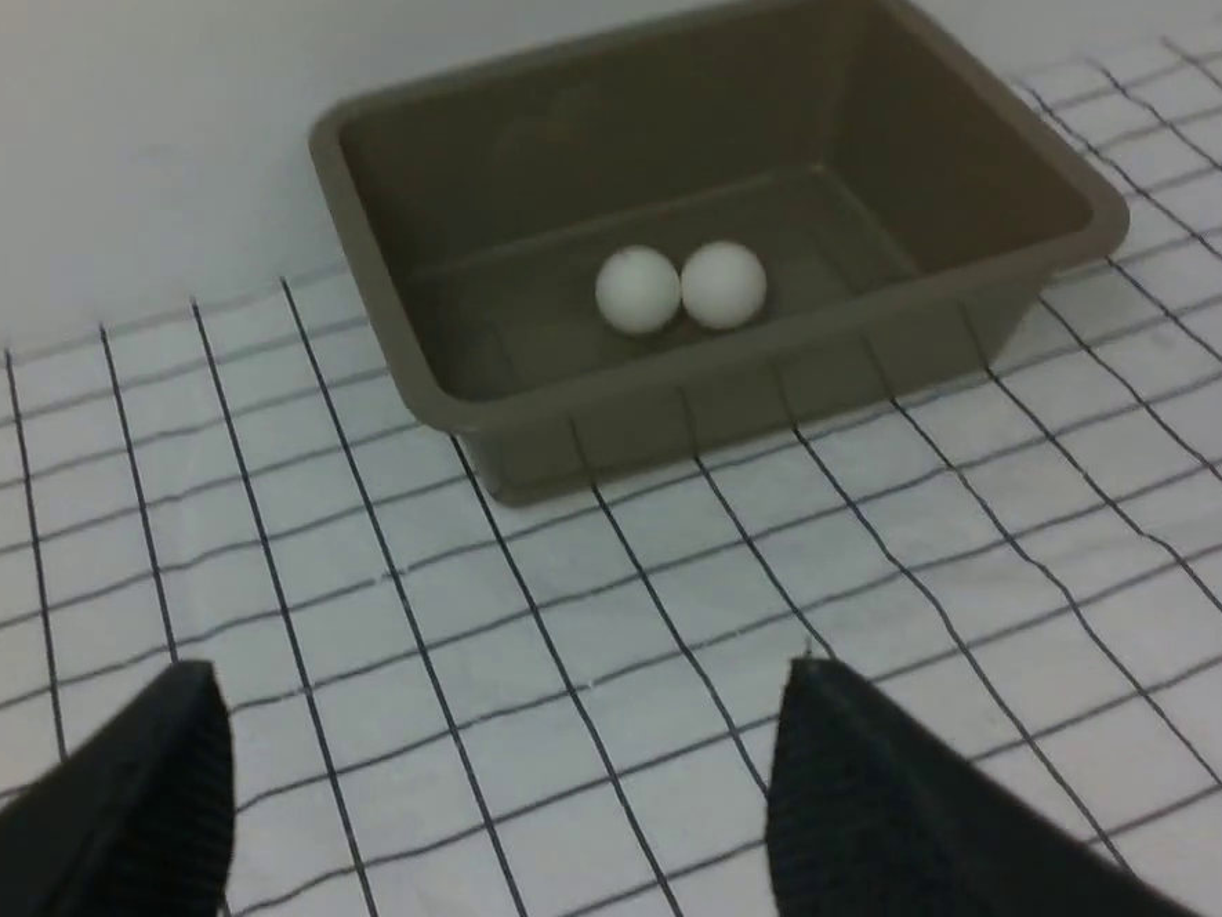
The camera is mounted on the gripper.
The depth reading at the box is sixty-four centimetres.
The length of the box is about twenty-nine centimetres.
